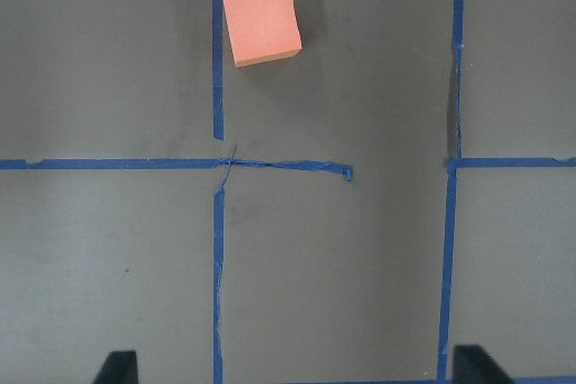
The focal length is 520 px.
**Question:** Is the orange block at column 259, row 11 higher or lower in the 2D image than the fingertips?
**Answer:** higher

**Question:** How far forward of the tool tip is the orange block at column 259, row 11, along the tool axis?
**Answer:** 309 mm

